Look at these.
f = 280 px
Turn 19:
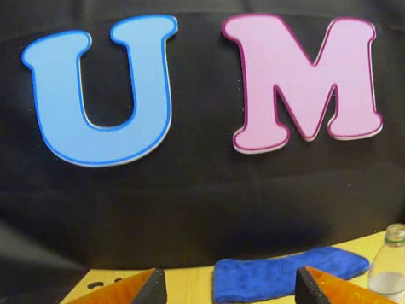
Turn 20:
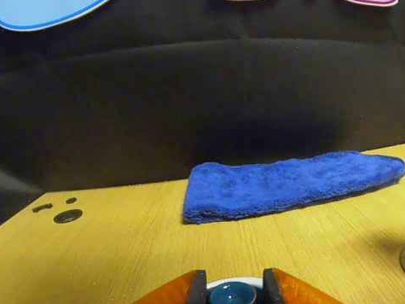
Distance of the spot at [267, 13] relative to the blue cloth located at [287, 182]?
30.1 cm

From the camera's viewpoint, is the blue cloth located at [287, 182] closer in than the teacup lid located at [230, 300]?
Nope

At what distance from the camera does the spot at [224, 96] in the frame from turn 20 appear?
42.2 cm

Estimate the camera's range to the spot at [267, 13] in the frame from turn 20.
35.8 cm

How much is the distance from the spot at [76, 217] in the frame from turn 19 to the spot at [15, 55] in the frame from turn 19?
43.5 cm

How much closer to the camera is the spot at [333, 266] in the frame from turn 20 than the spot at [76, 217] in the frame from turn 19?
35.3 cm

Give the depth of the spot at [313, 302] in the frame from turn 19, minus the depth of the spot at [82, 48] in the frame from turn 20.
-27.5 cm

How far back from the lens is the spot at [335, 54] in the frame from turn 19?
47.7 cm

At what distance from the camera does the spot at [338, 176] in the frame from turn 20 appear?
36.3 cm

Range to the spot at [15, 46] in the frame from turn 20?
35.3 cm

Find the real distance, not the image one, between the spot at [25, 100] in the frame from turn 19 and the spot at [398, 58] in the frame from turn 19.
83.8 cm

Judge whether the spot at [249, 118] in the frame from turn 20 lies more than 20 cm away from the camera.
Yep

